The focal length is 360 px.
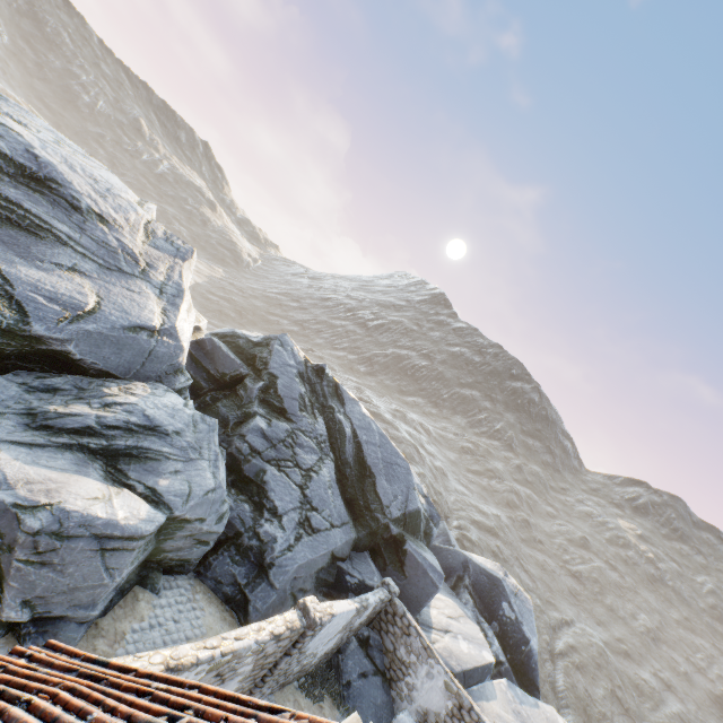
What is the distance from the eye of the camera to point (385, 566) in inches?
630

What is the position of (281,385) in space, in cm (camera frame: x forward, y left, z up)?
(1725, 380, -116)

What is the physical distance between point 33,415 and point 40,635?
486cm

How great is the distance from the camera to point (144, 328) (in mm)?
12180

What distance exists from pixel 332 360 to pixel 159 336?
211 feet

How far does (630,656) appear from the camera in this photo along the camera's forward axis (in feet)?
133

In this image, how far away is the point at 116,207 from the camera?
1474 centimetres

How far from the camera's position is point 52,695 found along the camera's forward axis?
3.29m

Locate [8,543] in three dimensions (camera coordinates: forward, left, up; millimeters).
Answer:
(6820, 6660, -3442)

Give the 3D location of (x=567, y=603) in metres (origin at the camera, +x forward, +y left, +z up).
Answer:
(42.38, -24.17, -28.40)

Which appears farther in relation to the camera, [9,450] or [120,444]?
[120,444]

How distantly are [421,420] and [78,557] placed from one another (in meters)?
65.9

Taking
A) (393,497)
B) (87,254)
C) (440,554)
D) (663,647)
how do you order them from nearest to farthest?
(87,254)
(393,497)
(440,554)
(663,647)

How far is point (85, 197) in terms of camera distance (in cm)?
1334

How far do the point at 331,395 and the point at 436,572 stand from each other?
9.67 m

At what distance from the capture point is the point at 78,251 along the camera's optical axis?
12.2m

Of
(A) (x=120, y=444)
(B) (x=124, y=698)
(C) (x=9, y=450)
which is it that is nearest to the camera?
(B) (x=124, y=698)

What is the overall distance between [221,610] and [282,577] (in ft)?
6.50

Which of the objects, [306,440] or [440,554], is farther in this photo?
[440,554]

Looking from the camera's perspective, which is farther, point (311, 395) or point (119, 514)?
point (311, 395)

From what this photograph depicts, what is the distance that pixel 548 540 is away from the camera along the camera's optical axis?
5516cm

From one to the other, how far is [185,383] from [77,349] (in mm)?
4244

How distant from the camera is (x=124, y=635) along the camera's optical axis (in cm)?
852
